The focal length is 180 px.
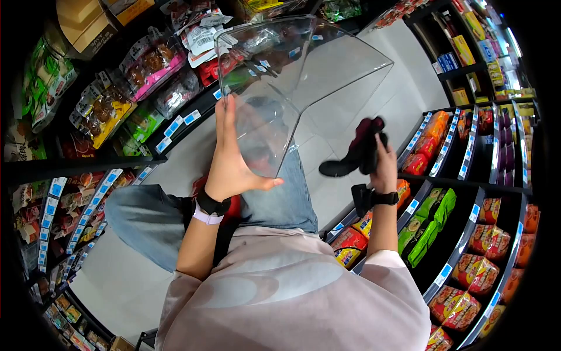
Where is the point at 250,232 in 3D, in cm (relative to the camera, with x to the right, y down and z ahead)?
(-4.3, 14.3, 36.6)

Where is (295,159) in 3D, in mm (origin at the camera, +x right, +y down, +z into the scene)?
(61, -15, 445)

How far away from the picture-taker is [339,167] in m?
0.390

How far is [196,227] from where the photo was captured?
0.895 feet

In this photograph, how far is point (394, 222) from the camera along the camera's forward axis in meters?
0.298

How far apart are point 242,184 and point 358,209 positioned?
0.824 ft

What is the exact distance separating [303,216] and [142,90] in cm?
54.4

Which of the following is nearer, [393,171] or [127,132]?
[393,171]

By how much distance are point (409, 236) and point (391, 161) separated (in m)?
0.521

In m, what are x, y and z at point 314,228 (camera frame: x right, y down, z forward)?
(0.112, 0.163, 0.440)

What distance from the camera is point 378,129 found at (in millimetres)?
312

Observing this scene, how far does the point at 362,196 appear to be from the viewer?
1.086 feet

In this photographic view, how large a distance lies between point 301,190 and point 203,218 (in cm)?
24.7

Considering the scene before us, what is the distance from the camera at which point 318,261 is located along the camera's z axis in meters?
0.225

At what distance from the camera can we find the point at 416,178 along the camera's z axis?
0.804 meters

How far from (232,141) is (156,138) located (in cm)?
67.3

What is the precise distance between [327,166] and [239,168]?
224mm

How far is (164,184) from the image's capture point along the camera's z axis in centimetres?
83.6

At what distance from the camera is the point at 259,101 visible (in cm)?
44.1
